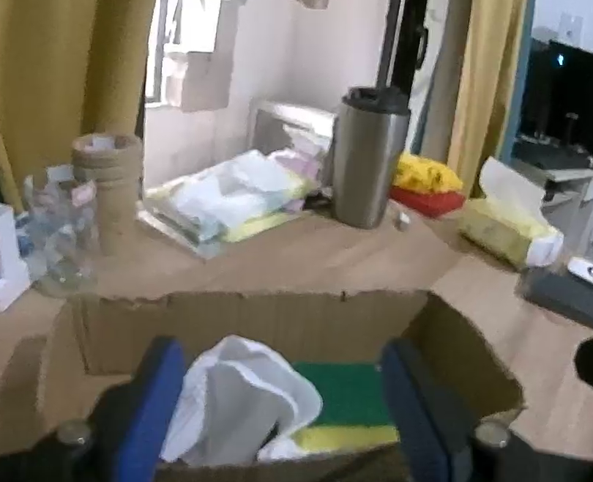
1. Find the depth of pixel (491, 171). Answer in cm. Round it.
About 55 cm
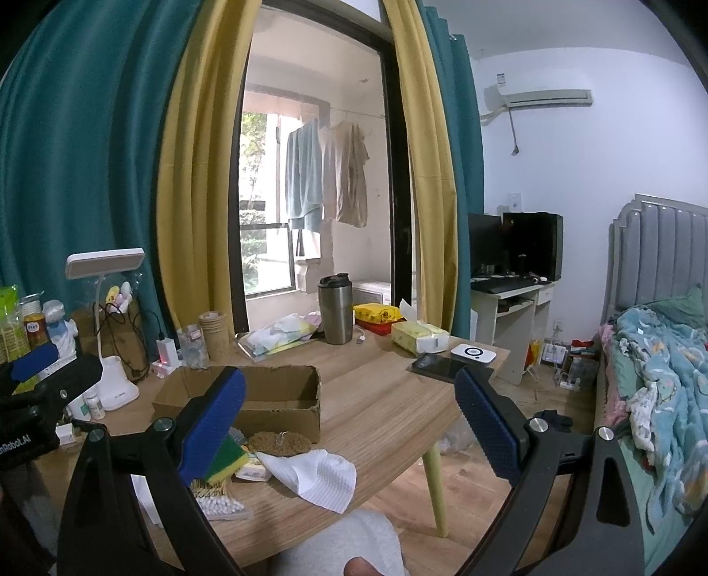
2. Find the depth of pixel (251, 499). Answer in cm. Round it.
About 23 cm
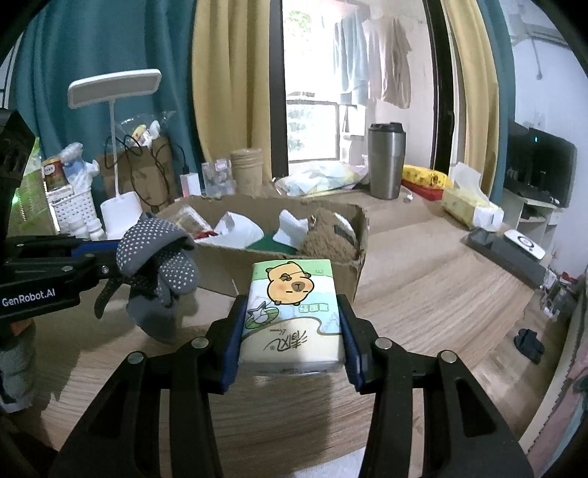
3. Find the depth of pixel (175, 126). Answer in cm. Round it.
About 43 cm
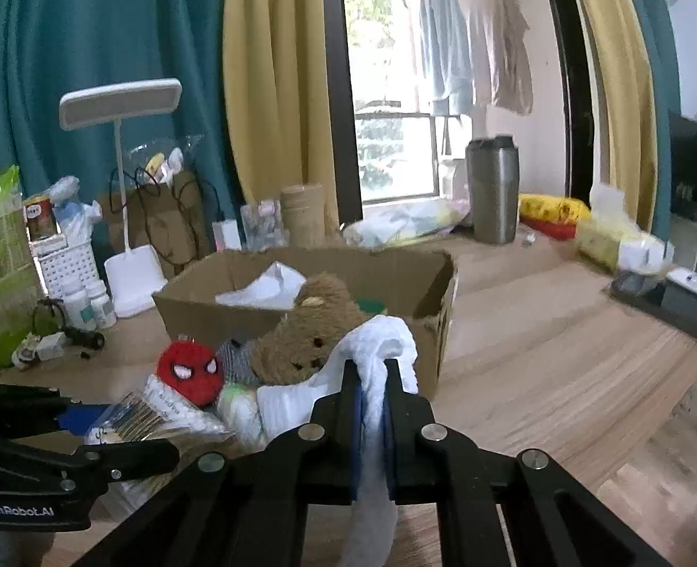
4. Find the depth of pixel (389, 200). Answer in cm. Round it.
About 230 cm
